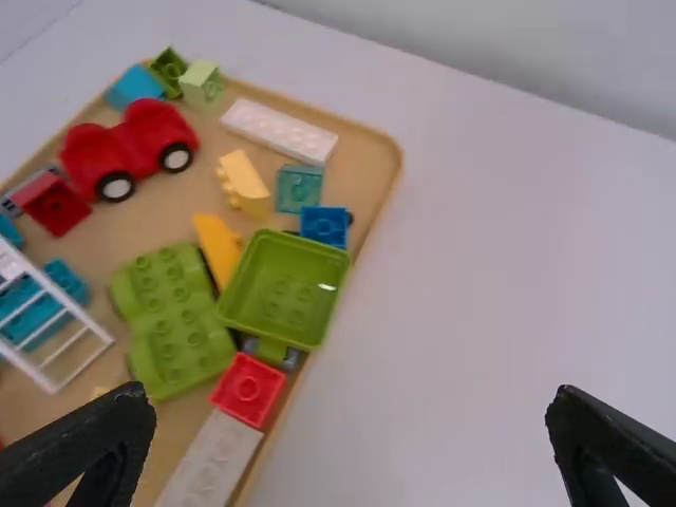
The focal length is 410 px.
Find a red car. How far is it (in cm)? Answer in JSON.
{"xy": [129, 149], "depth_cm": 31.5}
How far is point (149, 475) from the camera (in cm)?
23.2
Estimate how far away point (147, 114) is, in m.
0.330
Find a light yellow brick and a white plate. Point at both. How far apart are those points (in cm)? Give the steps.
Light yellow brick: at (244, 185), depth ≈ 29.2 cm
White plate: at (280, 131), depth ≈ 34.6 cm
Offset across the image ≈ 5.7 cm
Depth offset = 34.6 - 29.2 = 5.4 cm
Straight-line distance = √(offset across the image² + depth offset²) = √(5.7² + 5.4²) = 7.9 cm
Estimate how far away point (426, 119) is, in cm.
37.2
